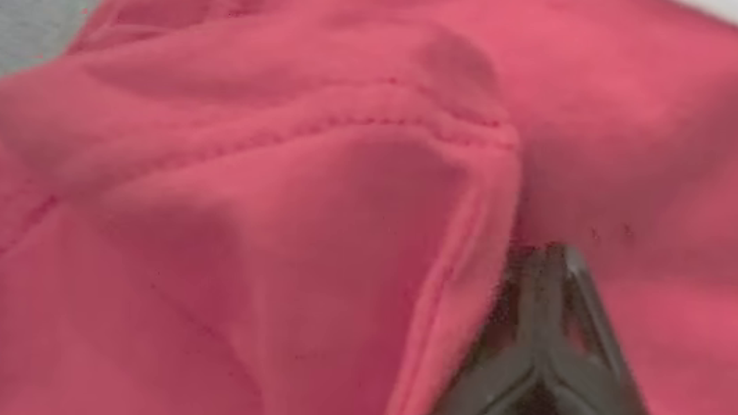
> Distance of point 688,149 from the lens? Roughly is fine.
approx. 90 mm
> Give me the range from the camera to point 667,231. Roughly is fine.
approx. 90 mm
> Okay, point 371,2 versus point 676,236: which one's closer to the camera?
point 676,236
